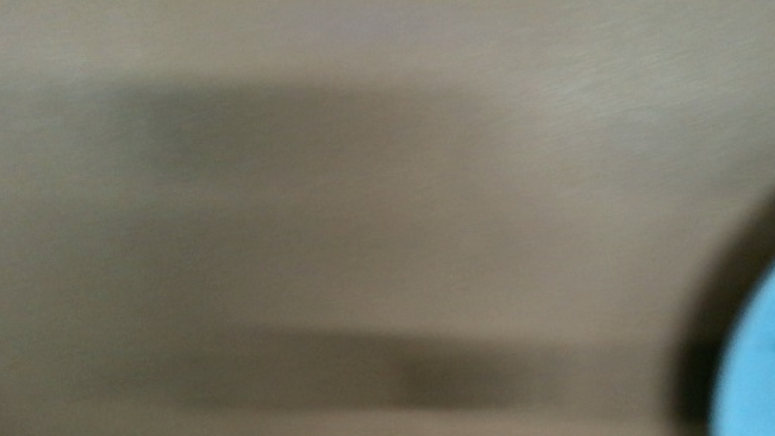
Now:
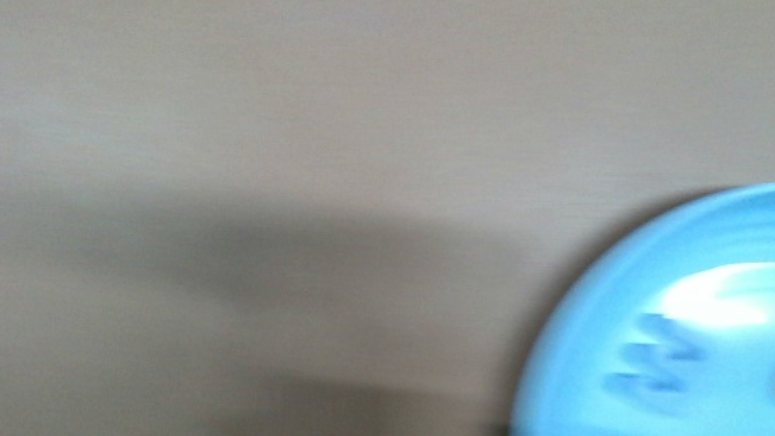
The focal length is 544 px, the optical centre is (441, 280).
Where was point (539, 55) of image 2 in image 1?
[700, 6]
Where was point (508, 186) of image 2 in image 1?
[671, 163]
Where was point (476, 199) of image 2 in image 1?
[637, 181]
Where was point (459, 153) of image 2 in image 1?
[616, 134]
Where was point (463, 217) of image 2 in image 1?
[625, 203]
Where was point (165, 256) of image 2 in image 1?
[312, 291]
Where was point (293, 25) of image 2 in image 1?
[412, 13]
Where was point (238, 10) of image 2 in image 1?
[345, 3]
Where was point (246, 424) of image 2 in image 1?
out of view
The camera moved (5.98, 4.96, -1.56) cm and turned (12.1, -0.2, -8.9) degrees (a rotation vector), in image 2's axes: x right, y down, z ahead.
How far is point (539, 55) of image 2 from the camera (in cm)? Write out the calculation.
Match in image 1: (700, 6)
Lens distortion: small
With the camera's turn undone = (700, 6) rotated by (-12.1, 0.2, 8.9) degrees = (712, 176)
Disparity in x = 712 − 539 = 173 px
Pixels from centre = 712 − 441 = 271 px
Depth = (focal length × move right − pixels from centre × move ahead) ÷ disparity = (544 × 5.98 − 271 × (-1.56)) ÷ 173 = (3253.12 − (-422.76)) ÷ 173 = 3675.88 ÷ 173 = 21.2 cm
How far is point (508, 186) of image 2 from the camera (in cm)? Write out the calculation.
Match in image 1: (671, 163)
Lens distortion: small
With the camera's turn undone = (671, 163) rotated by (-12.1, 0.2, 8.9) degrees = (676, 315)
Disparity in x = 676 − 508 = 168 px
Pixels from centre = 676 − 441 = 235 px
Depth = (focal length × move right − pixels from centre × move ahead) ÷ disparity = (544 × 5.98 − 235 × (-1.56)) ÷ 168 = (3253.12 − (-366.6)) ÷ 168 = 3619.72 ÷ 168 = 21.5 cm
